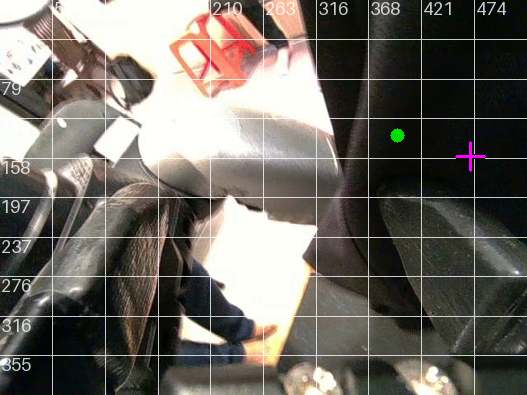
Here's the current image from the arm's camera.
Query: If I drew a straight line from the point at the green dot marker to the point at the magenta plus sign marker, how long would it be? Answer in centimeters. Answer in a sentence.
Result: Going straight from the point at the green dot marker to the point at the magenta plus sign marker covers 2.0 cm.
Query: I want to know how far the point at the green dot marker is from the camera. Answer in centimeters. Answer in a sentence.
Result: The point at the green dot marker has a depth from the camera of 8.4 cm.
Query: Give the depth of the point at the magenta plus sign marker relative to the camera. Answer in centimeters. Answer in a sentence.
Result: The distance between the lens and the point at the magenta plus sign marker is 8.5 cm.
